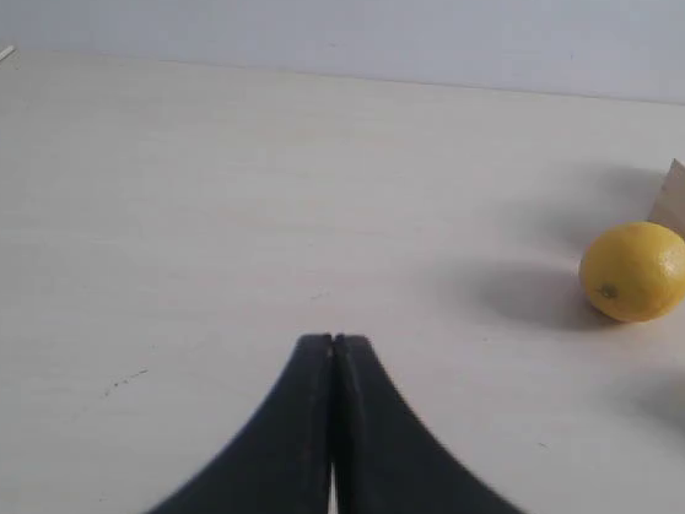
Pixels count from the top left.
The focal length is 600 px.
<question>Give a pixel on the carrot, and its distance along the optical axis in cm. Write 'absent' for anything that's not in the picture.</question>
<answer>absent</answer>
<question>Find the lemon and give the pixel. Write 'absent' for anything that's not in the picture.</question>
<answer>638,270</answer>
